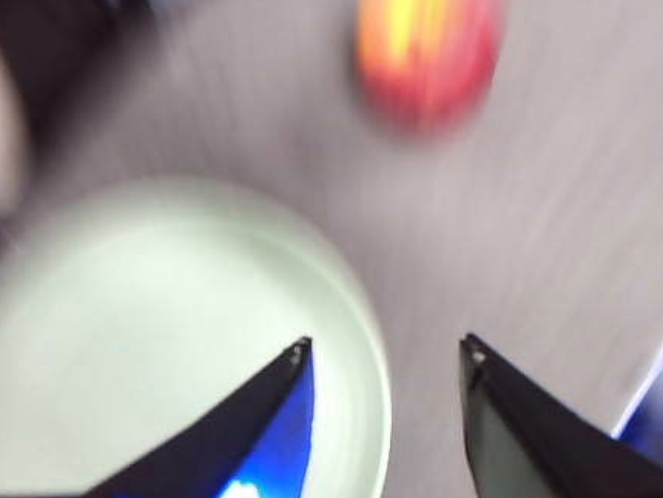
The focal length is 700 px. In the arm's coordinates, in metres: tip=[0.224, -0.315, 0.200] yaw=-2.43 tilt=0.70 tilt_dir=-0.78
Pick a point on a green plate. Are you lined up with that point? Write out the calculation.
Green plate: pixel (147, 356)
Going straight down, the gripper lands at: (419, 424)
Error right in the image ≈ -0.129 m
Error up in the image ≈ 0.032 m
Image right, in the arm's axes = (cos(yaw), sin(yaw)) = (cos(-2.43), sin(-2.43)) = (-0.757, -0.653)
Image up, in the arm's axes = (-sin(yaw), cos(yaw)) = (0.653, -0.757)
Move = error right × image right + error up × image up = -0.129 × (-0.757, -0.653) + 0.032 × (0.653, -0.757) = (0.119, 0.060) m
Target = tip + move = (0.224, -0.315) + (0.119, 0.060) = (0.343, -0.255) m
Length of the move = √(0.119² + 0.060²) = 0.133 m
Lined up (within 0.02 m)? 0.133 ≥ 0.02, so no
